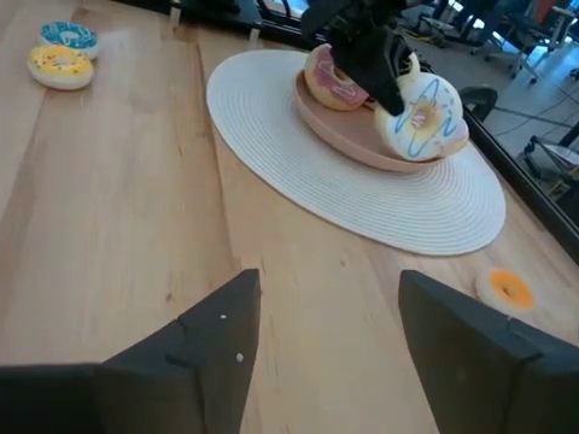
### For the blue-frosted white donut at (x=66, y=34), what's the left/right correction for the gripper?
It comes to 22.4 centimeters left.

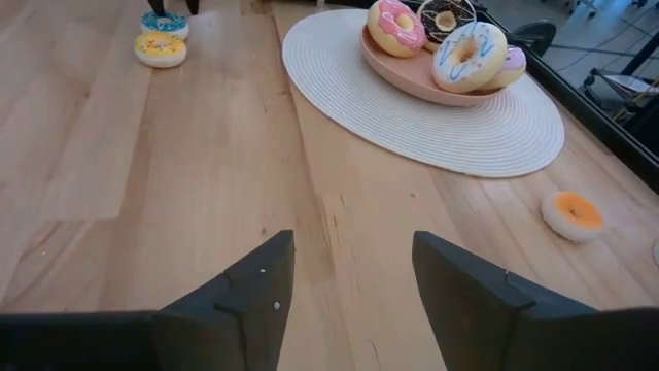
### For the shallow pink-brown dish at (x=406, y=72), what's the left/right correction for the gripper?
It comes to 8.4 centimeters right.

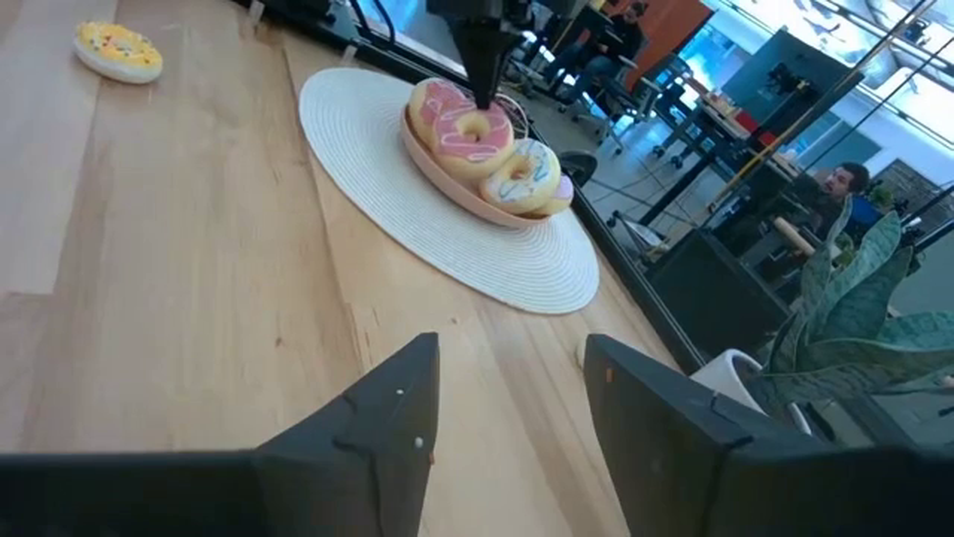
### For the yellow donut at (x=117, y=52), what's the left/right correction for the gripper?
It comes to 24.2 centimeters left.

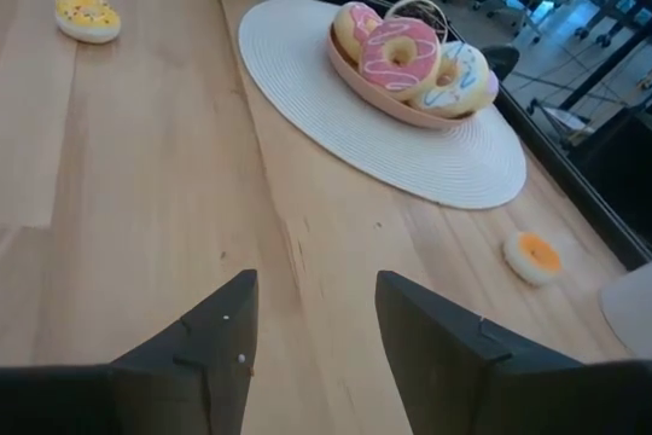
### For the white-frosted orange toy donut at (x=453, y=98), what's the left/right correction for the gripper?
It comes to 15.8 centimeters right.

